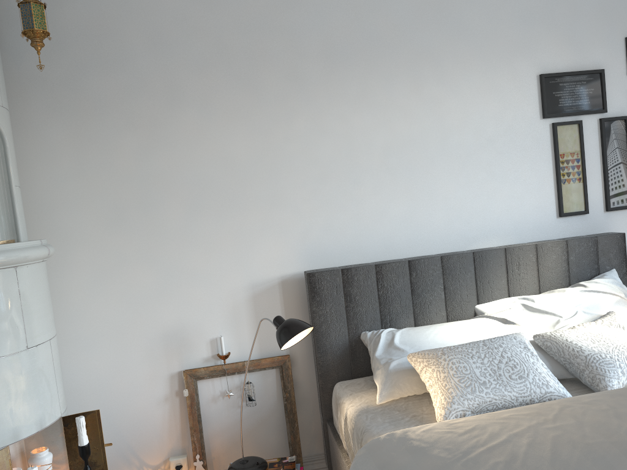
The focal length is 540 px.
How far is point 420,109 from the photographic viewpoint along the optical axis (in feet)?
9.13

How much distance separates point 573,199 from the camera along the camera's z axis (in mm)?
2921

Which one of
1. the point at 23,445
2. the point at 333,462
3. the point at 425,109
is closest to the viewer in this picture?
the point at 23,445

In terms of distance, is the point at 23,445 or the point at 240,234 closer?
the point at 23,445

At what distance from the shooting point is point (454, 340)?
2.41 m

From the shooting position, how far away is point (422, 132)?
2.79 metres

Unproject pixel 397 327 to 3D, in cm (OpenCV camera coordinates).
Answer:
(41, 40, 266)

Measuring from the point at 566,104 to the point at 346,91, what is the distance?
3.90 feet

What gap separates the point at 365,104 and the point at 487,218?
880 mm

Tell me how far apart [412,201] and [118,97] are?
1.53m

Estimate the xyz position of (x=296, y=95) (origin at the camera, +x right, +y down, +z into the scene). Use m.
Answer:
(-0.08, -0.74, 2.69)

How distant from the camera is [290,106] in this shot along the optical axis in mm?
2686

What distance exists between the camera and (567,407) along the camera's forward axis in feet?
5.88

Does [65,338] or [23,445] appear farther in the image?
[65,338]

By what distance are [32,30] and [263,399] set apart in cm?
194

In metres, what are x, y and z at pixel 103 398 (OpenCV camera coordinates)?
(-1.02, 0.75, 2.63)

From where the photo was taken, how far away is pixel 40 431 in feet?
7.31

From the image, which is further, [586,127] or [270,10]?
[586,127]

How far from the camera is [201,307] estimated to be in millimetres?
2676

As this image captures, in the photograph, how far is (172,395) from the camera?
8.79 ft

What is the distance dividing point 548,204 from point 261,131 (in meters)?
1.58

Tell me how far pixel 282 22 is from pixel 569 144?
64.3 inches

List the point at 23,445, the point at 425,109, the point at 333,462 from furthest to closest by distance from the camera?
1. the point at 425,109
2. the point at 333,462
3. the point at 23,445
